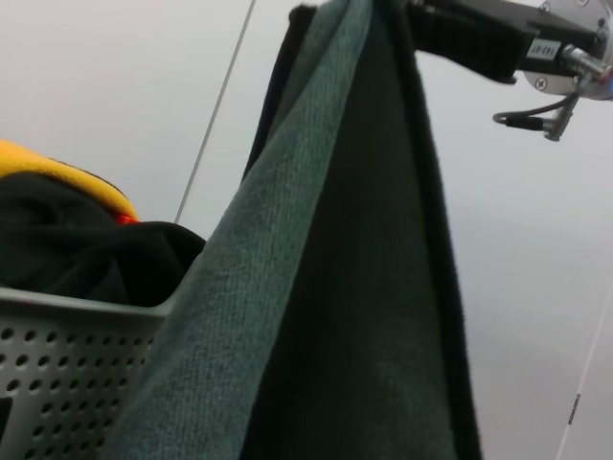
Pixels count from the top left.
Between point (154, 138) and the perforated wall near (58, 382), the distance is 39 centimeters.
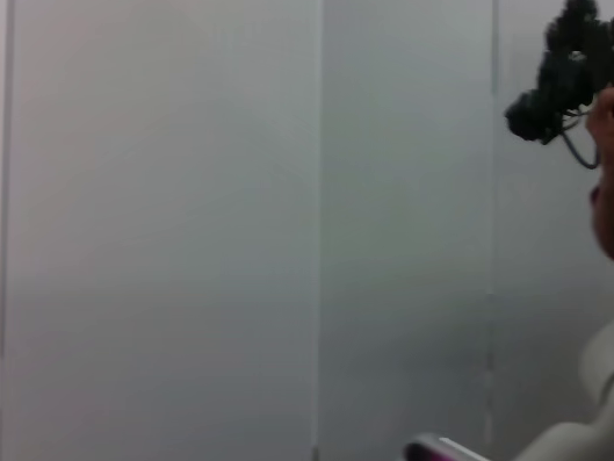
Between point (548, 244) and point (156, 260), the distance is 86 centimeters.
